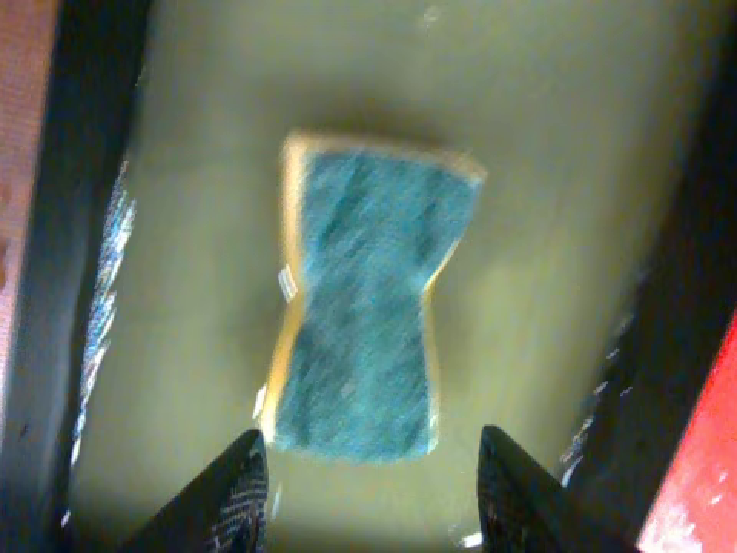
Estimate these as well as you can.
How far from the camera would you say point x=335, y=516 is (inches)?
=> ~7.2 inches
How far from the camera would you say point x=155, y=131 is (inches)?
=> ~5.7 inches
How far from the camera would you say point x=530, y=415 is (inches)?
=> ~7.2 inches
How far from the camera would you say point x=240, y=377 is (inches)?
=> ~6.6 inches
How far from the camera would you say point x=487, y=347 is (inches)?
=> ~6.9 inches
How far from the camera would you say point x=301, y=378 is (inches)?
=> ~5.8 inches
